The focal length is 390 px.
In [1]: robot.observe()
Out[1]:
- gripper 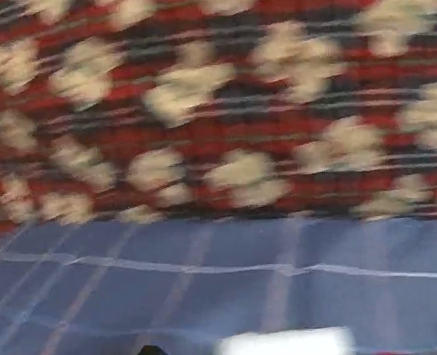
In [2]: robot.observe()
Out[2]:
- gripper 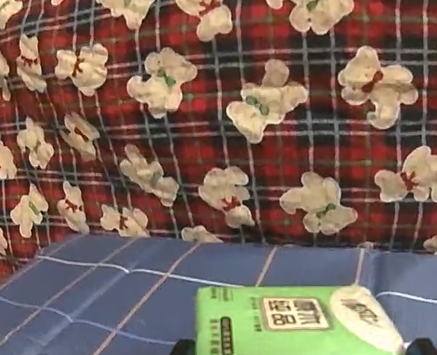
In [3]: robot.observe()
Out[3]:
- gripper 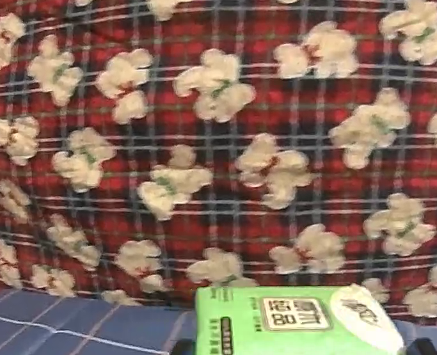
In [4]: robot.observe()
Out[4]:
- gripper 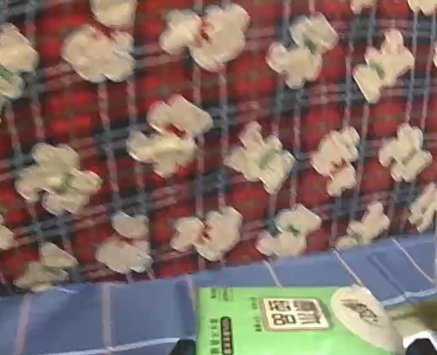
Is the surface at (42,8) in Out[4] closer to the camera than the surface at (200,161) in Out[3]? Yep
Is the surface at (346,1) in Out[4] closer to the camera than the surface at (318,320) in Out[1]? Nope
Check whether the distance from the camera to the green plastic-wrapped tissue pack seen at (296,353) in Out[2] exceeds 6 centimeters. Yep
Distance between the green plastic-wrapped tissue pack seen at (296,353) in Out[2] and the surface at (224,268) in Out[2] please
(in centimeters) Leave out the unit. 28.3
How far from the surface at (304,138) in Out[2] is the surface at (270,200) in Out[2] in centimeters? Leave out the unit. 7.7
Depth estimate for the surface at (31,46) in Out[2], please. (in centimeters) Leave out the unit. 42.8
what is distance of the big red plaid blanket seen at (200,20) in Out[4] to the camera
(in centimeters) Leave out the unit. 32.3
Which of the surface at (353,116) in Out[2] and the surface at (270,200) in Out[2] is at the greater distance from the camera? surface at (270,200) in Out[2]
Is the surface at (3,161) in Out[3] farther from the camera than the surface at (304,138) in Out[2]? Yep
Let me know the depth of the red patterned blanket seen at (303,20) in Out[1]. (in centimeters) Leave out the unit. 32.0
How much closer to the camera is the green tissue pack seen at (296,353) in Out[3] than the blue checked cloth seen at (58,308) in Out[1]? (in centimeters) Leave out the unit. 22.4
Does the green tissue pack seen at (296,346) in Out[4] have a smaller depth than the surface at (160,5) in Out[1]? Yep
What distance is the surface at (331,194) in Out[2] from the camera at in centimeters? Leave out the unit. 37.6
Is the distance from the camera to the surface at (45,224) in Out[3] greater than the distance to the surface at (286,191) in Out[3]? Yep
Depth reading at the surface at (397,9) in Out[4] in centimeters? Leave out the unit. 37.2
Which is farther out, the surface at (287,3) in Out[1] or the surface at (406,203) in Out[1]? surface at (406,203) in Out[1]
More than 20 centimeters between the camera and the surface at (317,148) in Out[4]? Yep
